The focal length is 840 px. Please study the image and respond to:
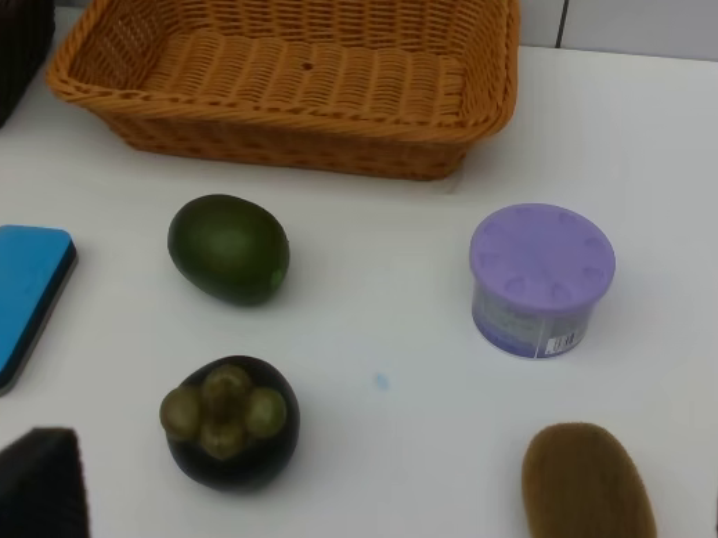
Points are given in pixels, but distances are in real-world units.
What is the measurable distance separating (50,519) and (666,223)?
0.50 metres

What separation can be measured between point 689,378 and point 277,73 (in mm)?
372

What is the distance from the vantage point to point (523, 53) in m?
0.67

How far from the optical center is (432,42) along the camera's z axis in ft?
2.18

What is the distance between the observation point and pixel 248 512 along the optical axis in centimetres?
41.0

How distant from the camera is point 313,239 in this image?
52.9 centimetres

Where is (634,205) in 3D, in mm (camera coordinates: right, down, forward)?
(181, -42, 552)

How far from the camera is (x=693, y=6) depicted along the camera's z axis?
24.80 inches

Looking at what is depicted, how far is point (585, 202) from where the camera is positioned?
55.4 cm

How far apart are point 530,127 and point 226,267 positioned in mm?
264

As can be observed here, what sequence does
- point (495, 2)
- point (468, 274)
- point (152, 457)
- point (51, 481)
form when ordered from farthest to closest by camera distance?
point (495, 2)
point (468, 274)
point (152, 457)
point (51, 481)

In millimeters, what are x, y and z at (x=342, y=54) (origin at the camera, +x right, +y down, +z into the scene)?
(-13, -170, 667)

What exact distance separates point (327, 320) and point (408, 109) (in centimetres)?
20.6

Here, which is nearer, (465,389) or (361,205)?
(465,389)

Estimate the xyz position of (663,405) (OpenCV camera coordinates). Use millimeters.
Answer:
(162, 73, 449)

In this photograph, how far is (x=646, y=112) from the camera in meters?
0.62

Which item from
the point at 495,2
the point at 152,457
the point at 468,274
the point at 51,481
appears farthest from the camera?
the point at 495,2

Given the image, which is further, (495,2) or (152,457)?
(495,2)

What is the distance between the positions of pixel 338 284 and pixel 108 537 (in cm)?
18.6

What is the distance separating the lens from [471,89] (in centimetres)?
61.1

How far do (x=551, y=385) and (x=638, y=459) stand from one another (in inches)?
2.28

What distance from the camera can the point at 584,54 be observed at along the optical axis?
0.67m

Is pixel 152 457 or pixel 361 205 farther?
pixel 361 205
